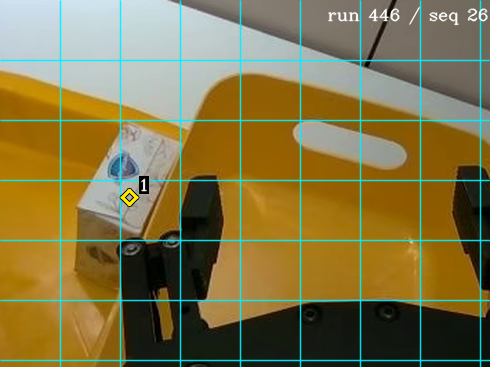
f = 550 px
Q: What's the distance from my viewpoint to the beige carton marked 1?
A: ~28 cm
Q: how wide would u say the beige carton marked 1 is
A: ~3 cm
